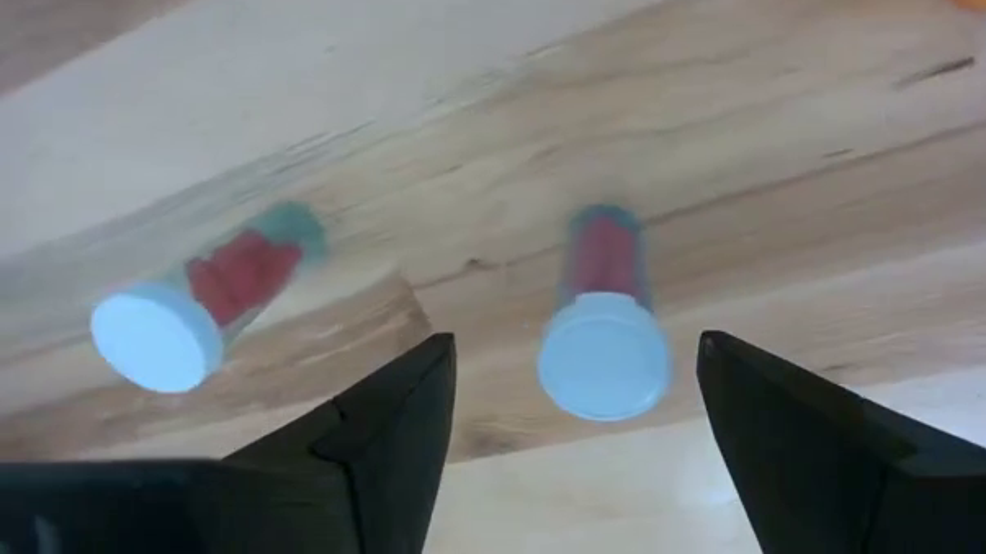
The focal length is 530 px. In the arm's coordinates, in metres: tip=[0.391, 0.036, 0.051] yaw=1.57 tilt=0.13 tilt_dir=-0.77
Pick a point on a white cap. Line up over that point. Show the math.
White cap: at (154, 327)
Where the gripper would land: (576, 357)
Gap right in the picture ≈ -0.090 m
Gap up in the picture ≈ 0.004 m
Picture right, in the arm's axes = (cos(yaw), sin(yaw)) = (cos(1.57), sin(1.57)) = (0.001, 1.000)
Picture up, in the arm's axes = (-sin(yaw), cos(yaw)) = (-1.000, 0.001)
Move = gap right · picture right + gap up · picture up = -0.090 · (0.001, 1.000) + 0.004 · (-1.000, 0.001) = (-0.004, -0.090) m
Target = tip + move = (0.391, 0.036) + (-0.004, -0.090) = (0.387, -0.054) m
Length of the move = √((-0.004)² + (-0.090)²) = 0.090 m
Lined up to begin with (within 0.02 m)? 0.090 ≥ 0.02, so no
